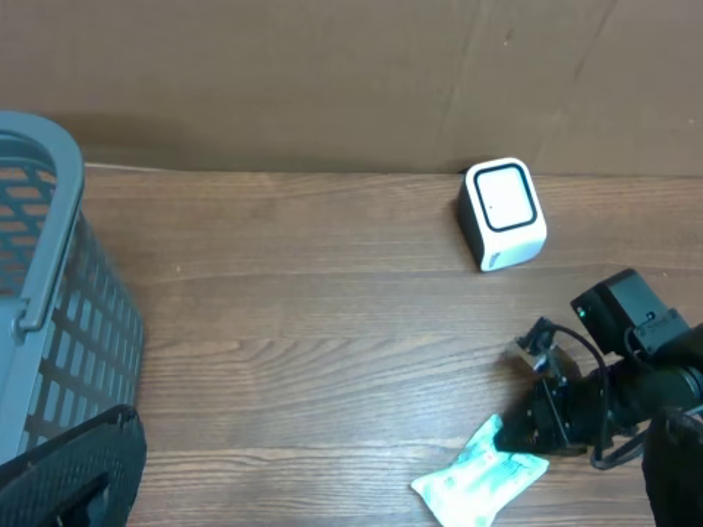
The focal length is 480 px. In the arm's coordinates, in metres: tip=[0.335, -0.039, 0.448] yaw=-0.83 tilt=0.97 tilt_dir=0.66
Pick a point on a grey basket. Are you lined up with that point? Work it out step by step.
Grey basket: pixel (30, 322)
Where the gripper would land, going straight down: (338, 508)
Offset right in the picture ≈ -0.201 m
Offset up in the picture ≈ 0.092 m
Picture right, in the arm's axes = (cos(yaw), sin(yaw)) = (cos(-0.83), sin(-0.83)) = (0.675, -0.738)
Picture up, in the arm's axes = (-sin(yaw), cos(yaw)) = (0.738, 0.675)
Move = offset right × picture right + offset up × picture up = -0.201 × (0.675, -0.738) + 0.092 × (0.738, 0.675) = (-0.068, 0.210) m
Goal = tip + move = (0.335, -0.039) + (-0.068, 0.210) = (0.267, 0.171) m
Length of the move = √((-0.068)² + 0.210²) = 0.221 m
Lined up (within 0.02 m)? 0.221 ≥ 0.02, so no
